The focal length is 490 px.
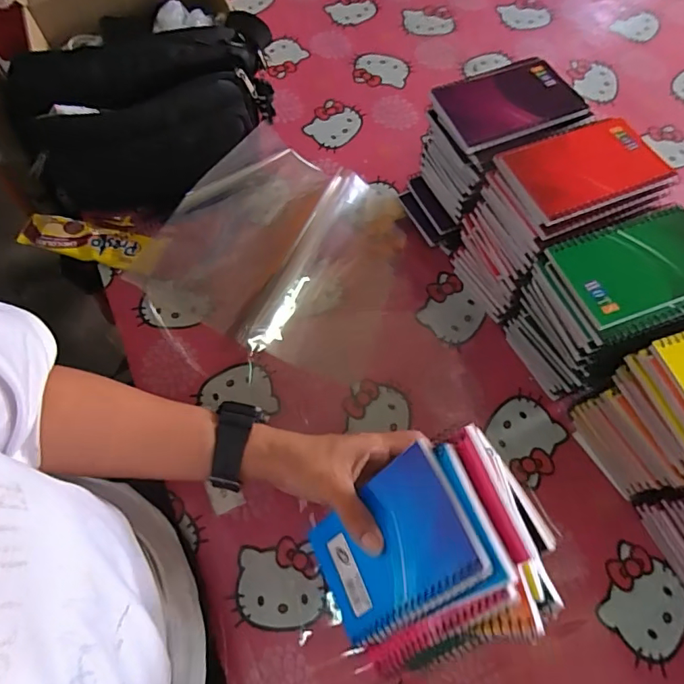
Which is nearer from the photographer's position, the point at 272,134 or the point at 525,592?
the point at 525,592

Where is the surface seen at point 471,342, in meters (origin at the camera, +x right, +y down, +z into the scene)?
(0.142, 0.000, 0.546)

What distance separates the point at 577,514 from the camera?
47.2 cm

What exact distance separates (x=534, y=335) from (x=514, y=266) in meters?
0.070

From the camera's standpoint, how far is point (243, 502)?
465 mm

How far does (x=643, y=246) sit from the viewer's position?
16.26 inches

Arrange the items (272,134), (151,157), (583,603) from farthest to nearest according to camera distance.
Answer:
(272,134), (151,157), (583,603)

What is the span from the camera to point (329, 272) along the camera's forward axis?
22.39 inches

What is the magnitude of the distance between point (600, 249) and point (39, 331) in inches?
17.72

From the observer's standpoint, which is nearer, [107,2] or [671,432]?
[671,432]

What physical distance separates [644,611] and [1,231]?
187.9 centimetres

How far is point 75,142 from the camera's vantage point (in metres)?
0.505

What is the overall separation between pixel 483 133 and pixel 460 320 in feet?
0.642

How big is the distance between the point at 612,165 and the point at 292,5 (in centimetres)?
62.8

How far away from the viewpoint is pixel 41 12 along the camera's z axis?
2.205 feet

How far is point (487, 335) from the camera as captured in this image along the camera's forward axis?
54.5 centimetres

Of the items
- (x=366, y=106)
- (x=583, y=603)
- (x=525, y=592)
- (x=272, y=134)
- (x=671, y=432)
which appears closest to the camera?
(x=525, y=592)

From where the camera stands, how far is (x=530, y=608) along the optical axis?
0.893 ft

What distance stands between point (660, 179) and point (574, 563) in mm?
349

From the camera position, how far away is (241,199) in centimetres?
59.5

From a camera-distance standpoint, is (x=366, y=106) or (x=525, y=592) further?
(x=366, y=106)

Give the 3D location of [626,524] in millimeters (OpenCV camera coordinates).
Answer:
(263, 169, 469)

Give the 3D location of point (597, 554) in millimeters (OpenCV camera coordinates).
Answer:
(232, 193, 458)
